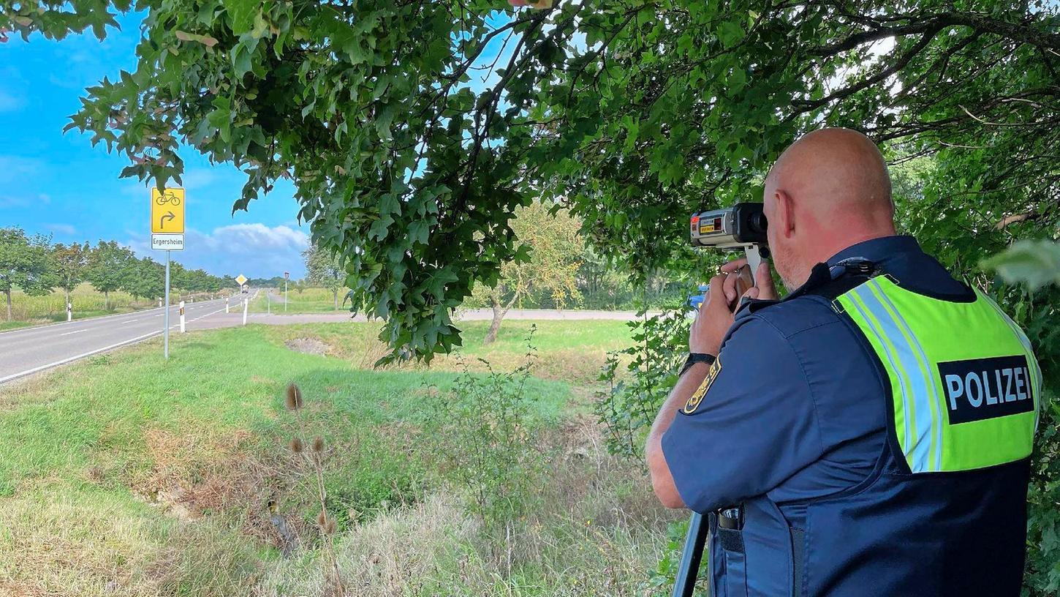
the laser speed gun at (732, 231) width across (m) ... 0.1
